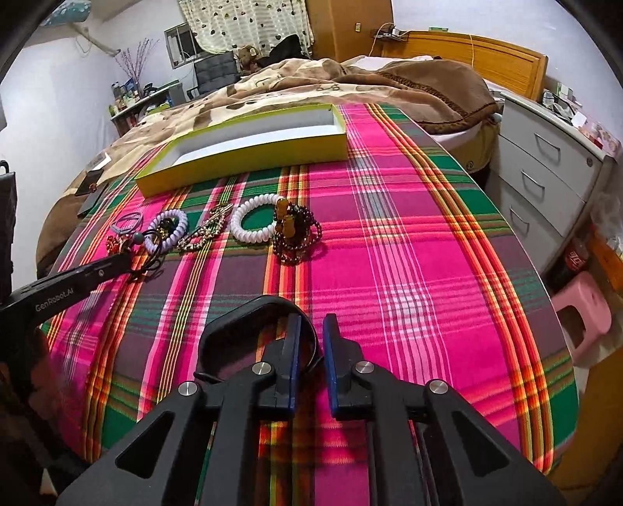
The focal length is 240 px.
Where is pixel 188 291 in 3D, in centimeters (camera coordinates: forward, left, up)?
(15.7, 8.8, -2.2)

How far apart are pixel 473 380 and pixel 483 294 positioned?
5.9cm

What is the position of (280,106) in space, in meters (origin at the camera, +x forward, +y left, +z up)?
(0.652, 0.093, 0.496)

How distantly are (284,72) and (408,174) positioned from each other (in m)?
1.336

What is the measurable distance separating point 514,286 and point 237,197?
255 mm

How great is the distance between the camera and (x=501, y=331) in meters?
0.106

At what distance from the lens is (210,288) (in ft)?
0.513

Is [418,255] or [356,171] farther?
[356,171]

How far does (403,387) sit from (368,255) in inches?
4.11

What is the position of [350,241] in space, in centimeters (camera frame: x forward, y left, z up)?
(16.9, -2.9, 1.4)

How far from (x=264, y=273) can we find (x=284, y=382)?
0.324 feet

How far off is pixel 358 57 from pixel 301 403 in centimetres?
216.1

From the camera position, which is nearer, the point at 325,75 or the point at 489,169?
the point at 489,169

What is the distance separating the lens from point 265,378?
68mm

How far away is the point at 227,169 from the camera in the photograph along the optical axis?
251 millimetres

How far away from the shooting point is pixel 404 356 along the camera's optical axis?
111 millimetres

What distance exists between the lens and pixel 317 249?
6.60 inches

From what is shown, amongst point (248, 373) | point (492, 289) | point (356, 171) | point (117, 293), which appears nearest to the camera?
point (248, 373)

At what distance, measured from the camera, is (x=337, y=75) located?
3.351ft

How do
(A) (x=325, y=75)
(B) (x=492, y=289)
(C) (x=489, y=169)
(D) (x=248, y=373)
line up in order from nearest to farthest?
1. (D) (x=248, y=373)
2. (B) (x=492, y=289)
3. (C) (x=489, y=169)
4. (A) (x=325, y=75)

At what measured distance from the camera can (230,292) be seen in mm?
152

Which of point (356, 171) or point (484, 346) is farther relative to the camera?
point (356, 171)

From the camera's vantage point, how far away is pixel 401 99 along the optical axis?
0.641m
